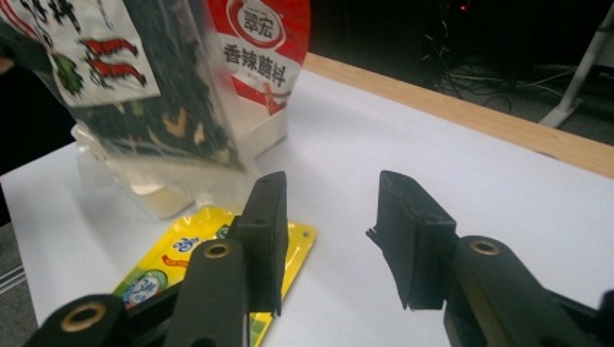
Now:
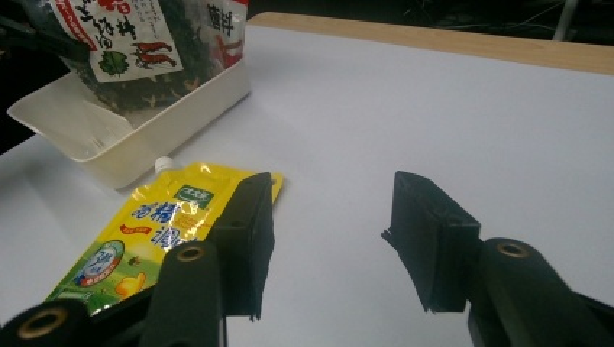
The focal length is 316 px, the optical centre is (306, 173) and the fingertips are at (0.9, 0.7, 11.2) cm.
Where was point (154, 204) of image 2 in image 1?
[195, 239]
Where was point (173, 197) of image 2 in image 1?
[213, 235]
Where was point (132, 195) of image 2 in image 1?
[173, 225]
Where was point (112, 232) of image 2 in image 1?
[154, 260]
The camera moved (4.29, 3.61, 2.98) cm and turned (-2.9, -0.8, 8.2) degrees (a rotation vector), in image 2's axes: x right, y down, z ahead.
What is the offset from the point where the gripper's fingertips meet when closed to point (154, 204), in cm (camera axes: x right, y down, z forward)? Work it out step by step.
Same point in image 1: (195, 239)
Lens distortion: small
With the camera's turn undone = (195, 239) rotated by (2.9, 0.8, -8.2) degrees = (210, 237)
Shift in x = 210 - 154 = 56 px
Pixels from centre = 210 - 306 = -96 px
Depth = (focal length * move right - pixels from centre * move ahead) / shift = (316 * 4.29 - (-96) * 2.98) / 56 = (1355.64 - (-286.08)) / 56 = 1641.72 / 56 = 29.3 cm
Right of the camera = (x - centre x) * depth / focal length = (154 - 306) * 29.3 / 316 = -14.1 cm
Down from the camera = (y - centre y) * depth / focal length = (204 - 173) * 29.3 / 316 = 2.9 cm
From the fingertips = (right, down, depth) - fingertips = (-14.1, 2.9, 29.3) - (0.9, 0.7, 11.2) = (-15.0, 2.2, 18.1) cm
If I closed now, would that point be between the fingertips? no
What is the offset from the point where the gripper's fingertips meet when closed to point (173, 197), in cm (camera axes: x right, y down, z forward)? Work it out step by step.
Same point in image 1: (213, 235)
Lens distortion: small
With the camera's turn undone = (213, 235) rotated by (2.9, 0.8, -8.2) degrees = (227, 230)
Shift in x = 227 - 173 = 54 px
Pixels from centre = 227 - 306 = -79 px
Depth = (focal length * move right - pixels from centre * move ahead) / shift = (316 * 4.29 - (-79) * 2.98) / 54 = (1355.64 - (-235.42)) / 54 = 1591.06 / 54 = 29.5 cm
Right of the camera ~ -12.6 cm
Down from the camera ~ 2.3 cm
From the fingertips = (right, down, depth) - fingertips = (-12.6, 2.3, 29.5) - (0.9, 0.7, 11.2) = (-13.5, 1.6, 18.3) cm
If I closed now, would that point be between the fingertips? no
